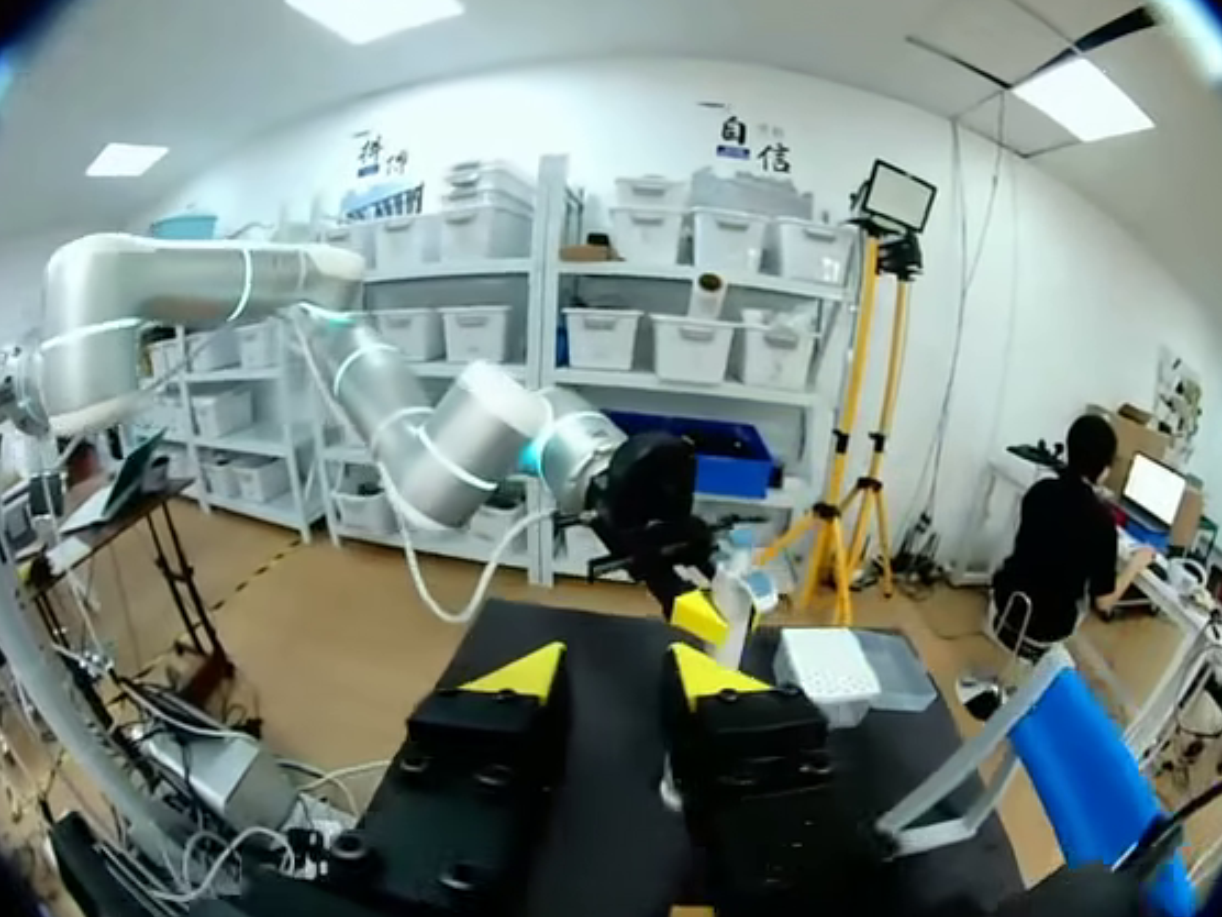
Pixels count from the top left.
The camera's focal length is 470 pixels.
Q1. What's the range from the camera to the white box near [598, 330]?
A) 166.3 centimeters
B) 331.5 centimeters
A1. A

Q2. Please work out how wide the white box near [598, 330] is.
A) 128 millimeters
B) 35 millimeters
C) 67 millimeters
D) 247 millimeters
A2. D

